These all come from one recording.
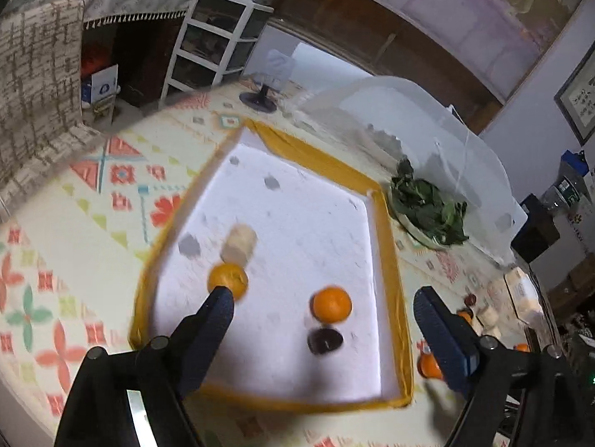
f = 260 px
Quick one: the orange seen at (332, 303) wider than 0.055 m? No
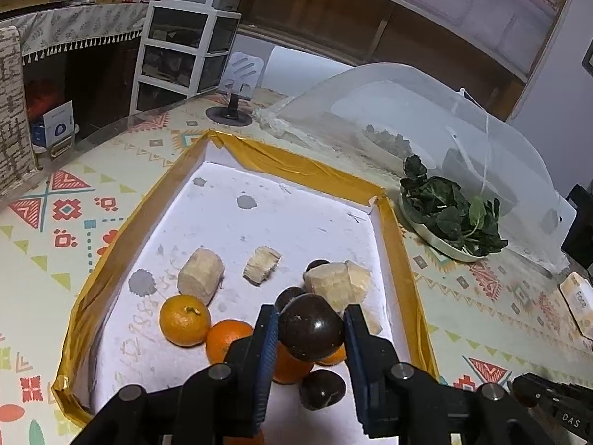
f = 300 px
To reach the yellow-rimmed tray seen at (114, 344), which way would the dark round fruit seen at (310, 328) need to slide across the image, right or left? Left
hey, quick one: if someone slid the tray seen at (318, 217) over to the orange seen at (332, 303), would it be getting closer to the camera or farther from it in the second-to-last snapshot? Closer
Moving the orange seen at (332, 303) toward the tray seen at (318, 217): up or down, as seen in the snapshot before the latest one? Up
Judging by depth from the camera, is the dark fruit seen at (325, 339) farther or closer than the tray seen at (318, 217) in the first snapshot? Closer
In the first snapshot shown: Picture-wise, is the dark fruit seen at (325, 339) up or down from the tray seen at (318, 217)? Down
